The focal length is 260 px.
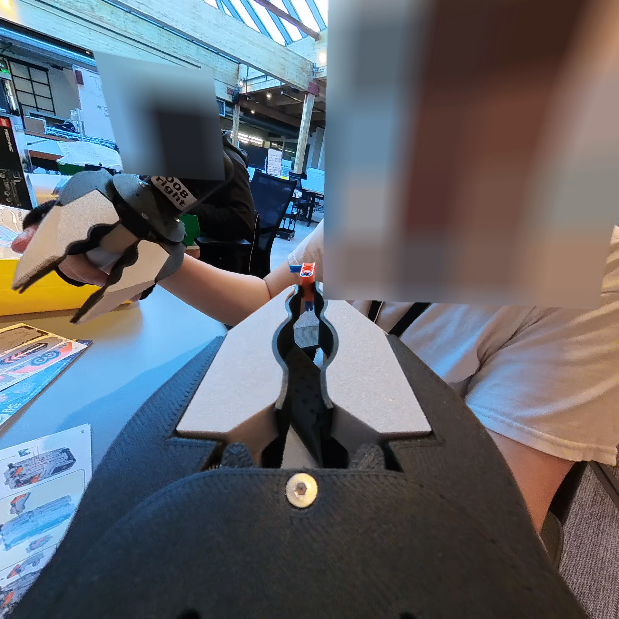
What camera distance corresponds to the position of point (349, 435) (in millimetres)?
69

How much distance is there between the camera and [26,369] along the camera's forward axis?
1.151 ft

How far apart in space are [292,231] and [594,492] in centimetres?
413.8

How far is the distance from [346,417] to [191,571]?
4.1cm

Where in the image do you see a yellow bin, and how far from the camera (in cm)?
(43,291), 44.5 cm

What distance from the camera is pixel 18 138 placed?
0.82 m

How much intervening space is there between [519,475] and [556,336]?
13.4 centimetres

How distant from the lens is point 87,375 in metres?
0.37

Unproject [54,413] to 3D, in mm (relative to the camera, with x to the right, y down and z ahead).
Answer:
(-303, 124, 308)

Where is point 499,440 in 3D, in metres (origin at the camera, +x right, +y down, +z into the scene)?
(0.181, 0.125, 0.247)

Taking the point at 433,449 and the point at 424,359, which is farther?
the point at 424,359

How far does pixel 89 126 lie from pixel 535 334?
406.8cm

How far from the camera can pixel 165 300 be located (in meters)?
0.58

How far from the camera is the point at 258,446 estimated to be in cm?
7.2

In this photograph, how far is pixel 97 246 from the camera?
22.6 centimetres

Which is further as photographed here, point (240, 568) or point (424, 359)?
point (424, 359)

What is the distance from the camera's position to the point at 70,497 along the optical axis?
0.790ft
